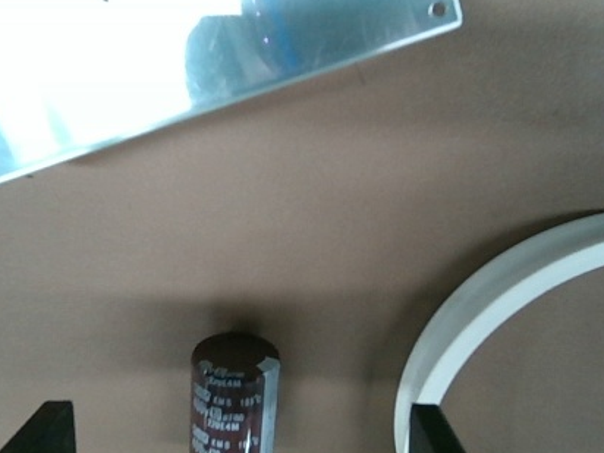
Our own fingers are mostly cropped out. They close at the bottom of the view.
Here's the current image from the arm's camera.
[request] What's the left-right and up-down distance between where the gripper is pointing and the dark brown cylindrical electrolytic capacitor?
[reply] 0.003 meters left / 0.013 meters up
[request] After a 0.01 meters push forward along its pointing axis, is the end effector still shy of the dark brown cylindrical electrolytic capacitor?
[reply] yes
